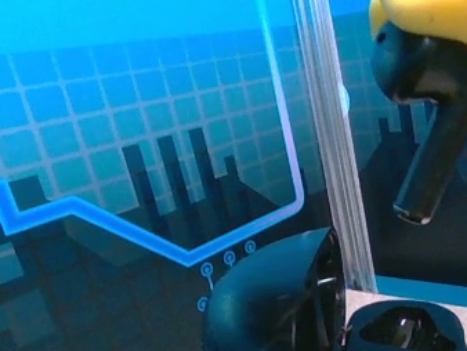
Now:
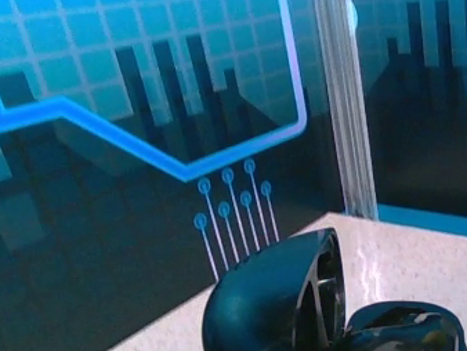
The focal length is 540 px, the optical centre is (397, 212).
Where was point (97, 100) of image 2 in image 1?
[105, 195]
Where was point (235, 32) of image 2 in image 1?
[234, 122]
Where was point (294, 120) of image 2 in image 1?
[293, 200]
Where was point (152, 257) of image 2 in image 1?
[157, 343]
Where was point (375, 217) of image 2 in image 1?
[373, 289]
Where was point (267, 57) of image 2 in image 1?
[265, 142]
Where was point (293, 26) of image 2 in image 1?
[289, 112]
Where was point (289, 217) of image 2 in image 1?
hidden
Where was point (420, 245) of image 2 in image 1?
hidden
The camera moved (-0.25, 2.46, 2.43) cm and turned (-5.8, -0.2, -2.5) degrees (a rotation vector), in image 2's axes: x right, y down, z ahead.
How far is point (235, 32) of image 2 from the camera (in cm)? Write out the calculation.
In image 1: (234, 122)
Lens distortion: small
With the camera's turn undone = (234, 122) rotated by (5.8, 0.2, 2.5) degrees = (238, 58)
Parallax in y = 58 − 32 = 26 px
Pixels from centre = 58 − 212 = -154 px
Depth = (focal length × move down − pixels from centre × move ahead) ÷ parallax = (540 × 2.46 − (-154) × 2.43) ÷ 26 = (1328.4 − (-374.22)) ÷ 26 = 1702.62 ÷ 26 = 65.5 cm
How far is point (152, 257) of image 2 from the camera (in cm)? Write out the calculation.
In image 1: (157, 343)
Lens distortion: small
With the camera's turn undone = (157, 343) rotated by (5.8, 0.2, 2.5) degrees = (159, 276)
Parallax in y = 276 − 257 = 19 px
Pixels from centre = 276 − 212 = 64 px
Depth = (focal length × move down − pixels from centre × move ahead) ÷ parallax = (540 × 2.46 − 64 × 2.43) ÷ 19 = (1328.4 − 155.52) ÷ 19 = 1172.88 ÷ 19 = 61.7 cm
